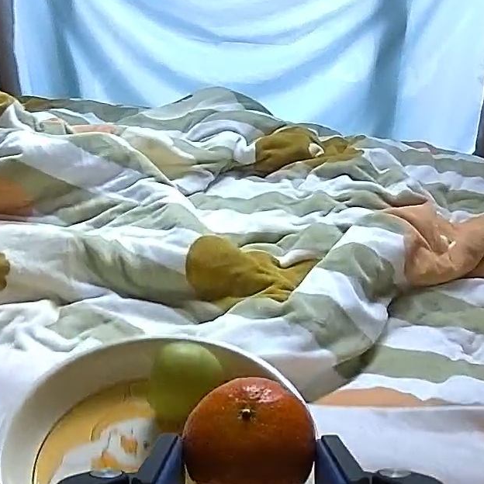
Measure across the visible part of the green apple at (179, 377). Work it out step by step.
Physical span ≈ 5.1 cm
Endpoints: (152, 407), (206, 348)
Span in the image = √((206 - 152)² + (407 - 348)²) = 80 px
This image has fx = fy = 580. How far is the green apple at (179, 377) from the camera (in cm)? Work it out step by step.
Depth = focal length · physical span / span in the image = 580 · 5.1 / 80 = 37.0 cm
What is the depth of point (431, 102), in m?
1.38
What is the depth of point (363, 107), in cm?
142.2
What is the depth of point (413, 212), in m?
0.89
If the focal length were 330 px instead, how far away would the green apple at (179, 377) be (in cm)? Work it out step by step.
Depth = focal length · physical span / span in the image = 330 · 5.1 / 80 = 21.0 cm
